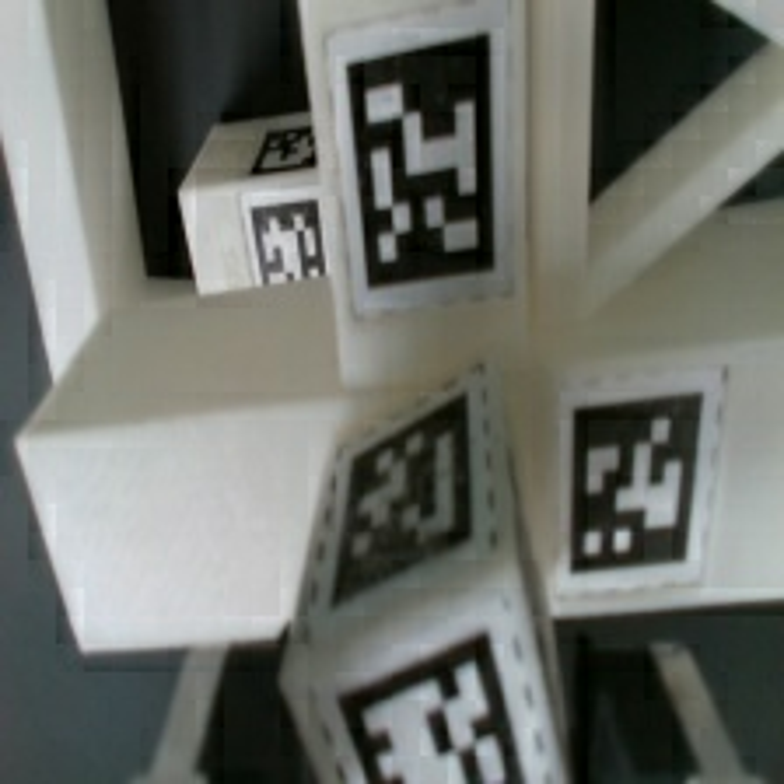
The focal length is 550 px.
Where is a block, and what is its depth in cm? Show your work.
Pixel: (414, 656)
Edge pixels: (301, 611), (518, 574)
Span in pixels = sqrt((518 - 301)^2 + (611 - 574)^2) = 220 px
Real span: about 3.0 cm
Depth = focal length * real span / span in pixels = 550 * 3.0 / 220 = 7.5 cm
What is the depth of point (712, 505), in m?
0.097
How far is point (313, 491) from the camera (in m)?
0.101
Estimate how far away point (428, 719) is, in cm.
7.5
